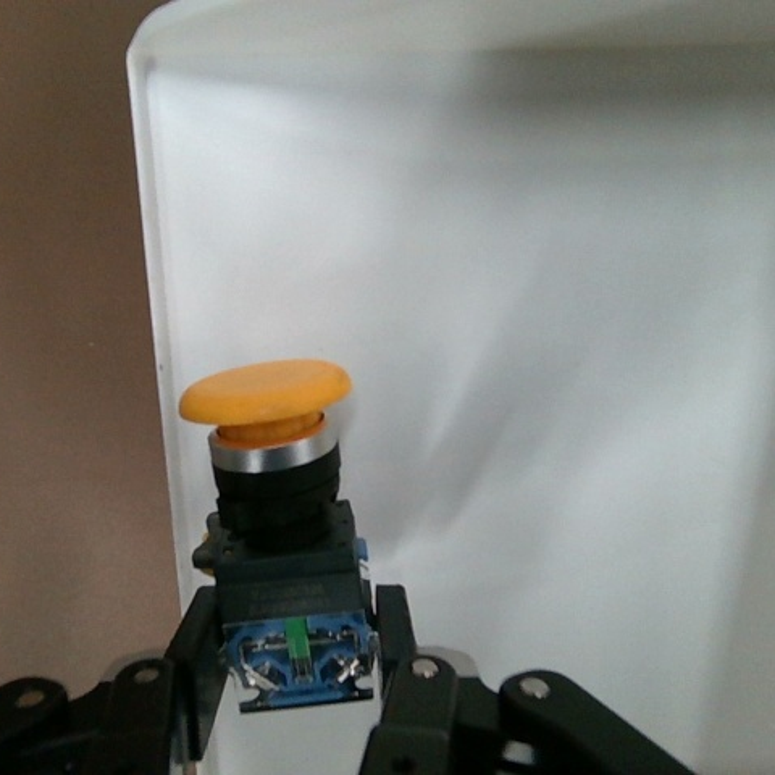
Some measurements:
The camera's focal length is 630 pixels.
The yellow button — real length (cm)?

about 4.1cm

What is the distance between the camera and the yellow button (cm)?

about 14.2cm

